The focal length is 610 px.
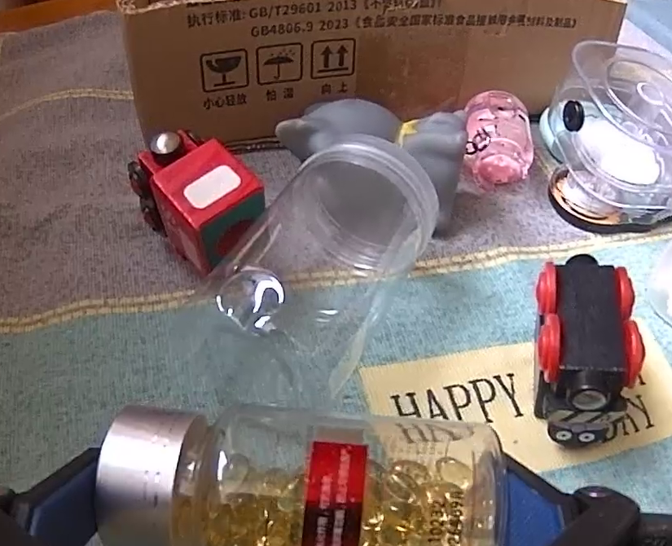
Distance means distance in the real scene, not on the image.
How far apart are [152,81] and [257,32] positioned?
0.050 metres

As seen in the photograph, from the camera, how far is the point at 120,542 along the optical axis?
11.8 centimetres

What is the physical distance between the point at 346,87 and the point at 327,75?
0.012 m

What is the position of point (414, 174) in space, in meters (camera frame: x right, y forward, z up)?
(0.027, 0.208, 0.034)

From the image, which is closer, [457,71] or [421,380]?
[421,380]

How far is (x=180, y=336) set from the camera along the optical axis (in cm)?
20.7

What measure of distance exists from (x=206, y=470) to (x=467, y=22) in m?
0.233

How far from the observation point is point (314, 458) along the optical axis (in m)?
0.125

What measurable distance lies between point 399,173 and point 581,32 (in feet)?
0.532

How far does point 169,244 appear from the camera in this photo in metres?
0.241

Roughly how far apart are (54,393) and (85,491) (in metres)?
0.083

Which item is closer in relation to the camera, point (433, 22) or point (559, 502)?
point (559, 502)

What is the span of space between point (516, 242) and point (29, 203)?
215 millimetres

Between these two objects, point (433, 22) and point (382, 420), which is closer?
point (382, 420)

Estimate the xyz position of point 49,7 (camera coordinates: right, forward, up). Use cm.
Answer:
(-23.3, 43.0, 22.5)

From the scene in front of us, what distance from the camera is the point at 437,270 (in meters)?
0.236

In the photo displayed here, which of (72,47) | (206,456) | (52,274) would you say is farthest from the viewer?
(72,47)

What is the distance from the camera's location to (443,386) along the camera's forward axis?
0.653 feet

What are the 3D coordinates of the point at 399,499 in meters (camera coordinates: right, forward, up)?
(0.014, 0.120, -0.047)

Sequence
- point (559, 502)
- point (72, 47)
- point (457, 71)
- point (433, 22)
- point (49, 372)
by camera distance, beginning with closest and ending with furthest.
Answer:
point (559, 502) → point (49, 372) → point (433, 22) → point (457, 71) → point (72, 47)

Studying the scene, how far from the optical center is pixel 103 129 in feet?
0.950

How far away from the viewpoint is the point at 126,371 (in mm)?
194

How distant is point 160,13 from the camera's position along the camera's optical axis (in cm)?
22.2
